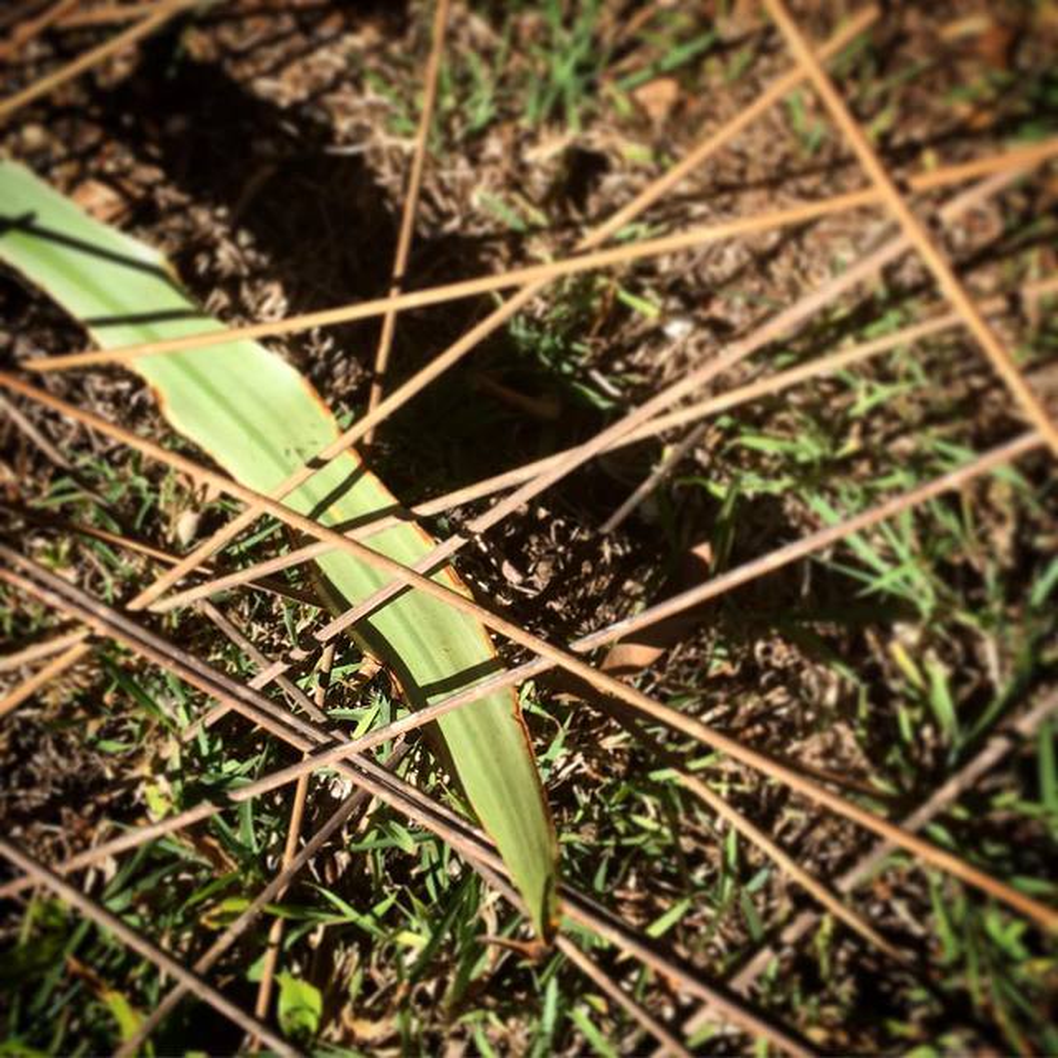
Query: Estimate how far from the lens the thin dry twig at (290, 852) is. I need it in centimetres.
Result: 13.3 cm from the camera.
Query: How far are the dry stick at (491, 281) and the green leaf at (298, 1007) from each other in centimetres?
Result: About 10.9 cm, straight-line.
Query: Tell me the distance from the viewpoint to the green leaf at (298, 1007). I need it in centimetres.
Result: The green leaf at (298, 1007) sits about 14.3 cm away.
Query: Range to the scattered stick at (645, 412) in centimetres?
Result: About 13.0 cm from the camera.
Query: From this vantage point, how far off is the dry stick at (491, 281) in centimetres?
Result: Roughly 13.3 cm.
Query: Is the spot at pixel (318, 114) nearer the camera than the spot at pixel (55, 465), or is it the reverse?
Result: That would be the spot at pixel (55, 465).
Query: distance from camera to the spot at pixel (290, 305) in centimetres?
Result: Roughly 17.5 cm.
